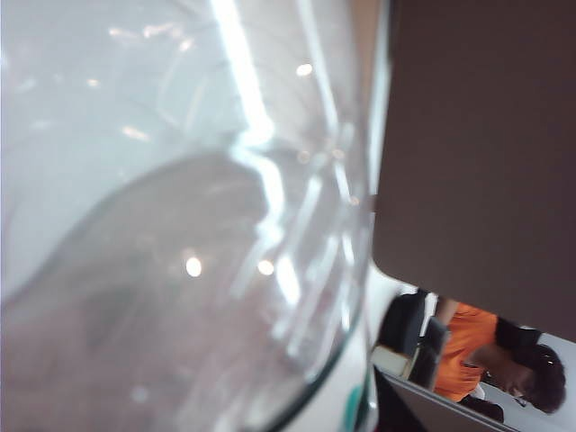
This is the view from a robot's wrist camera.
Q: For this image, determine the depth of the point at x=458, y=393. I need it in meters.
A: 1.722
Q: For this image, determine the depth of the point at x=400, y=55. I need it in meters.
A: 0.436
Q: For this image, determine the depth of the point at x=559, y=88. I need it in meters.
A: 0.368
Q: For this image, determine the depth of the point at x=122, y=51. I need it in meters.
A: 0.210
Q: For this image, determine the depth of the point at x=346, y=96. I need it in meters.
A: 0.421
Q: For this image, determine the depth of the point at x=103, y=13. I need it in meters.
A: 0.194
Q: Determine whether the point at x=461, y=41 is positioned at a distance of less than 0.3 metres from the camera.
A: nope
